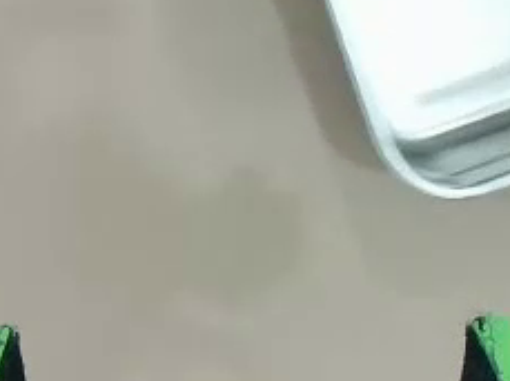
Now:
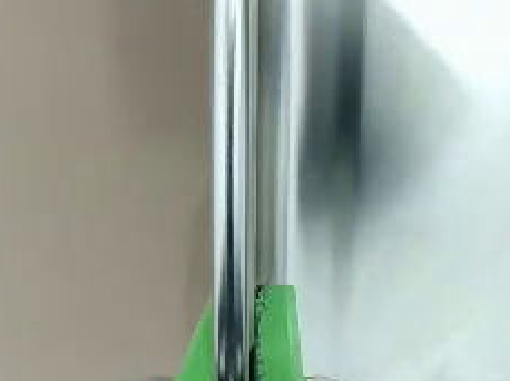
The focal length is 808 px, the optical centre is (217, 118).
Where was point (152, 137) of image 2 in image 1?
out of view
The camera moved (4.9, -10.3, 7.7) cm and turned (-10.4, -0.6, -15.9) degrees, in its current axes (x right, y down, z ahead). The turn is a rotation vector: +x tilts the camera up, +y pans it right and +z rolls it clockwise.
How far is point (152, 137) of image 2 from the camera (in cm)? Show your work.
In image 1: out of view, so can't triangulate
Depth ~ 20.6 cm
